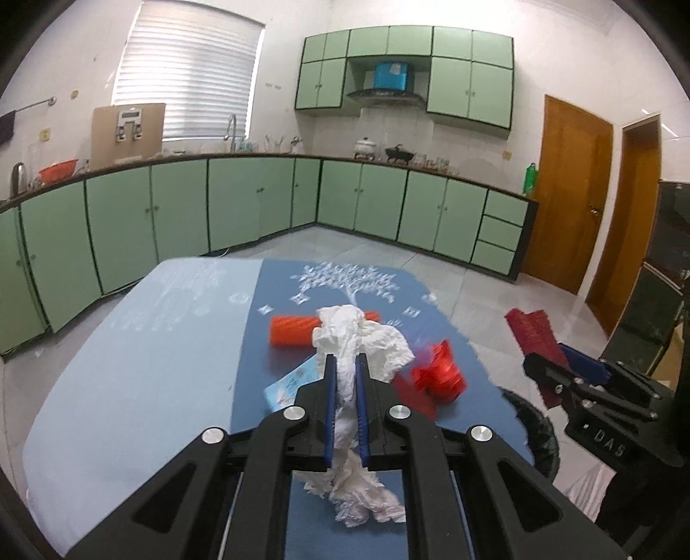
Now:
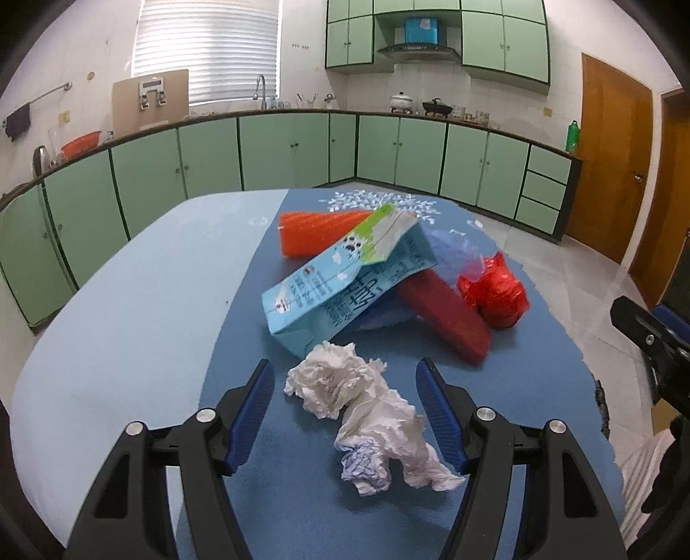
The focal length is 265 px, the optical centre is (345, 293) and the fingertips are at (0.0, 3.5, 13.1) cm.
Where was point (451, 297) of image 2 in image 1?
[405, 387]
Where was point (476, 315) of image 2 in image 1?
[425, 397]
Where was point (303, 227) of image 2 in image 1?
[291, 329]
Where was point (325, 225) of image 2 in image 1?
[308, 327]
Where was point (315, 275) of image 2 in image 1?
[305, 377]
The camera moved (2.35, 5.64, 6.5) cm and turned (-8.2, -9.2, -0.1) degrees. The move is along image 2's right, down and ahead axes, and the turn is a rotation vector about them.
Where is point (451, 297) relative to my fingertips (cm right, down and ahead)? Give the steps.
Same point in image 1: (405, 387)
Lens distortion: too large to triangulate
Depth by eye ≈ 18.4 cm
Right of the camera ≈ 7.8 cm
Down from the camera ≈ 0.3 cm
From the fingertips = (right, down, depth) - fingertips = (7.8, 0.3, 18.4) - (0.0, 3.5, 13.1) = (7.8, -3.2, 5.3) cm
If I closed now, would that point be between the fingertips? no
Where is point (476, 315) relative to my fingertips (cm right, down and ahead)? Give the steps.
Same point in image 1: (425, 397)
Lens distortion: too large to triangulate
Depth by eye ≈ 18.7 cm
Right of the camera ≈ 10.2 cm
Down from the camera ≈ 1.7 cm
From the fingertips = (right, down, depth) - fingertips = (10.2, 1.7, 18.7) - (0.0, 3.5, 13.1) = (10.2, -1.8, 5.6) cm
If I closed now, would that point be between the fingertips? no
